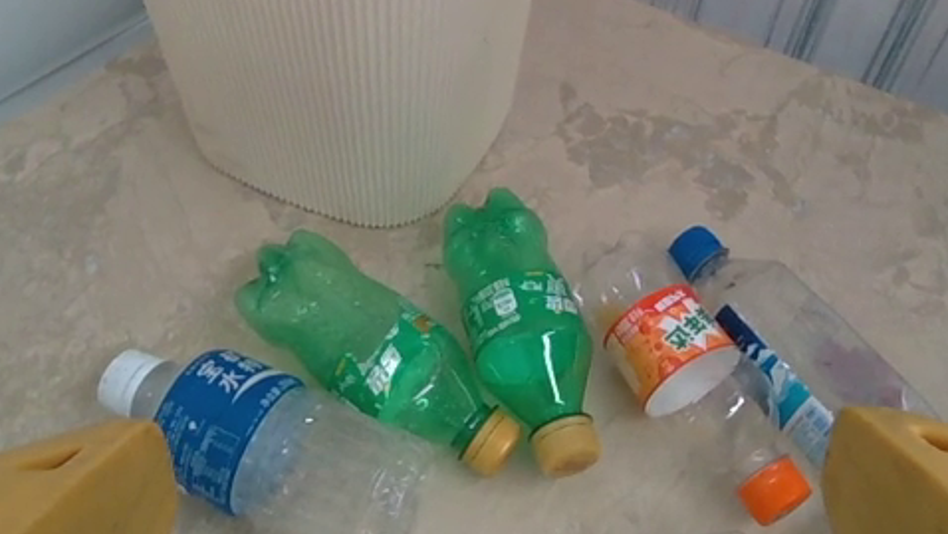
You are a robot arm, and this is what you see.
Prompt: Is the 12 cm finger gap too small to fit the green bottle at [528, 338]? (yes/no)
Response: No

Prompt: Starting from the green bottle, which way in the image do you go to reach the blue cap at [697, 247]: up or down?
Response: Up

Prompt: In which horizontal direction must the blue cap at [697, 247] be translated to be centred in the frame?
Response: Left

